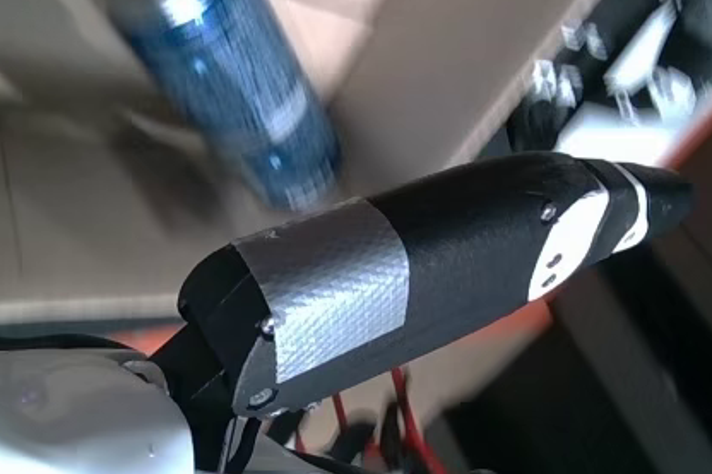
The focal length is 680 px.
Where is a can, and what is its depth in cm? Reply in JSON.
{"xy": [189, 7], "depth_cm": 21.3}
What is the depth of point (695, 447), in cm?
221.5
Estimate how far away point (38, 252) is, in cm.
24.5
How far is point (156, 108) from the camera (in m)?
0.297
